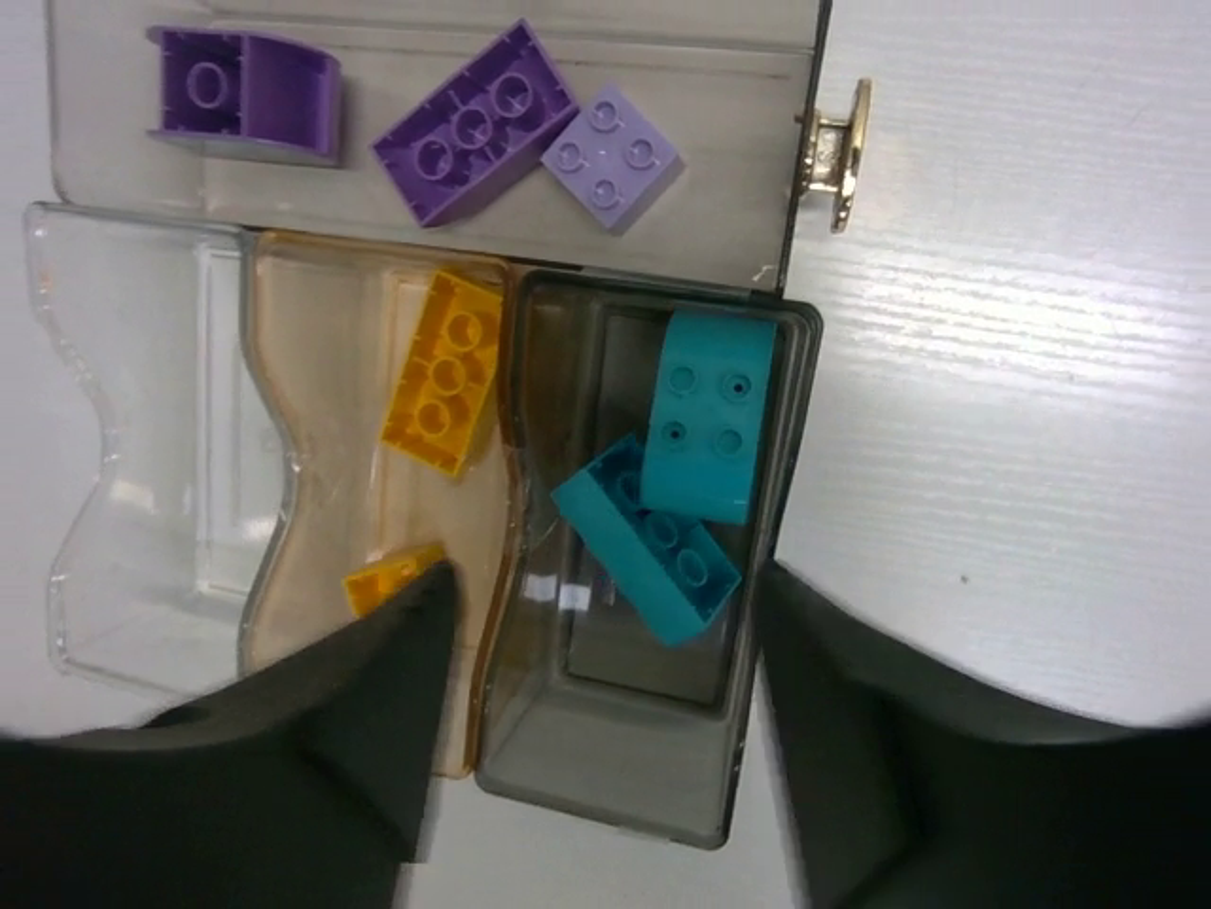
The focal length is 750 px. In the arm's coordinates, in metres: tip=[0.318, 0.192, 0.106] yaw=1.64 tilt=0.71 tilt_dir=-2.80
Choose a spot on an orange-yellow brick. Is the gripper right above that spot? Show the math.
Orange-yellow brick: pixel (443, 389)
Going straight down, the gripper lands at: (666, 497)
Error right in the image ≈ -0.078 m
Error up in the image ≈ 0.030 m
Image right, in the arm's axes = (cos(yaw), sin(yaw)) = (cos(1.64), sin(1.64)) = (-0.069, 0.998)
Image up, in the arm's axes = (-sin(yaw), cos(yaw)) = (-0.998, -0.069)
Move = error right · image right + error up · image up = -0.078 · (-0.069, 0.998) + 0.030 · (-0.998, -0.069) = (-0.025, -0.080) m
New position = tip + move = (0.318, 0.192) + (-0.025, -0.080) = (0.293, 0.112) m
Distance to move = √((-0.025)² + (-0.080)²) = 0.084 m
Lined up (within 0.02 m)? 0.084 ≥ 0.02, so no
